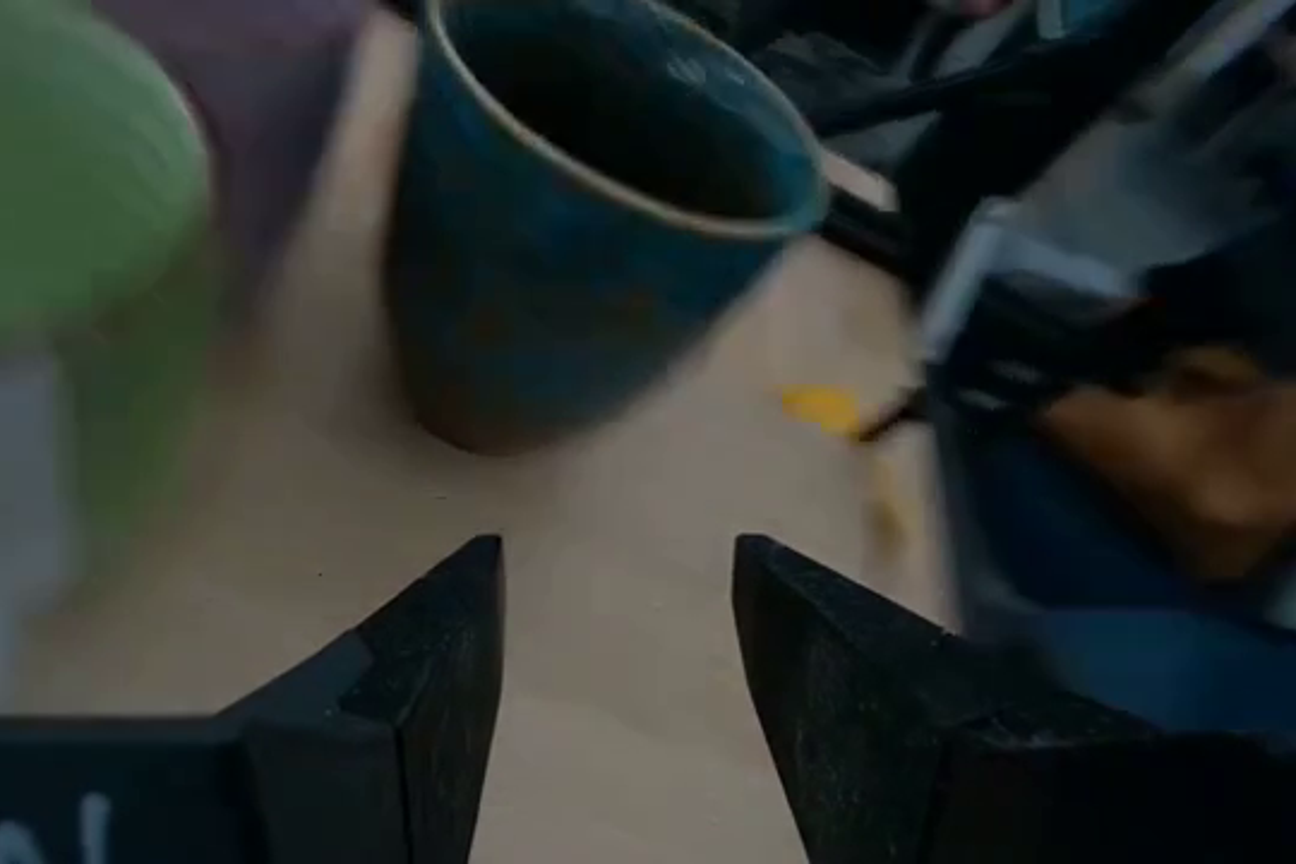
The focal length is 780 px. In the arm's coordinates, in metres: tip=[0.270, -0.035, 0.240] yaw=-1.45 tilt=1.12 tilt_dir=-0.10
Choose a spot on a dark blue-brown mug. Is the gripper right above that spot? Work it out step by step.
Dark blue-brown mug: pixel (613, 188)
Going straight down, the gripper lands at: (420, 791)
Gap right in the image ≈ -0.006 m, ignoring height (the point only appears right of the landing spot because of the viewpoint)
Gap up in the image ≈ 0.076 m
Image right, in the arm's axes = (cos(yaw), sin(yaw)) = (cos(-1.45), sin(-1.45)) = (0.121, -0.993)
Image up, in the arm's axes = (-sin(yaw), cos(yaw)) = (0.993, 0.121)
Move = gap right * image right + gap up * image up = -0.006 * (0.121, -0.993) + 0.076 * (0.993, 0.121) = (0.075, 0.015) m
Target = tip + move = (0.270, -0.035) + (0.075, 0.015) = (0.345, -0.020) m
Distance to move = sqrt(0.075^2 + 0.015^2) = 0.076 m
Lined up (within 0.02 m)? 0.076 >= 0.02, so no
